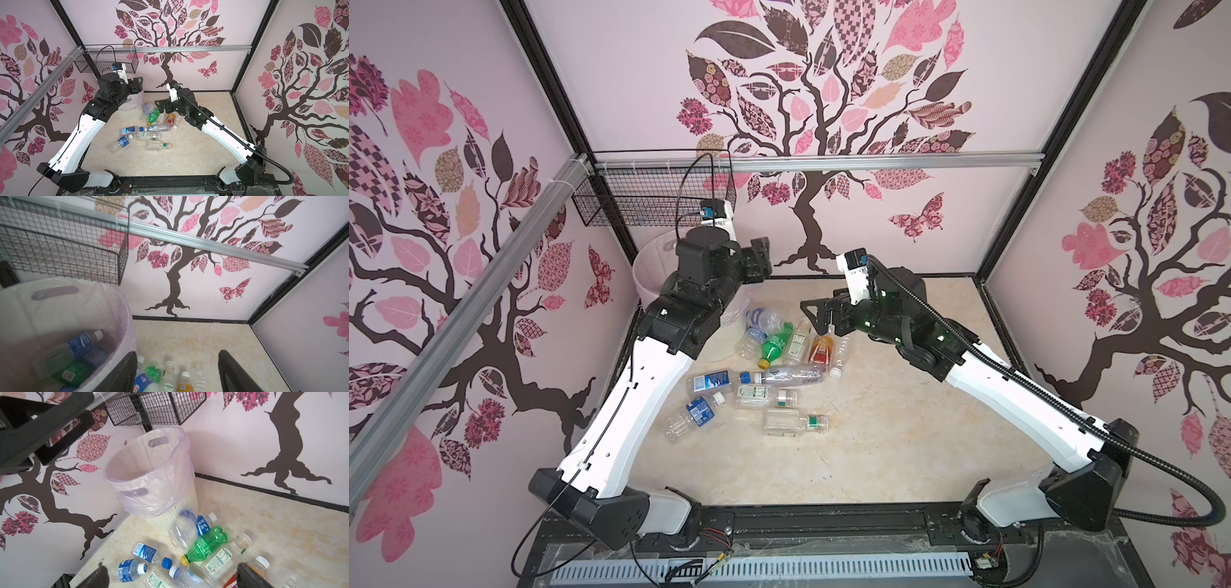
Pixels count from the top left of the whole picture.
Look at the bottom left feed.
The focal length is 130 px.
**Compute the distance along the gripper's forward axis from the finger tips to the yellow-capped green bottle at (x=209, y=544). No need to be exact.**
Still 23 centimetres.

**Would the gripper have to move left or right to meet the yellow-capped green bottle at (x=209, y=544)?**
Right, that's it.

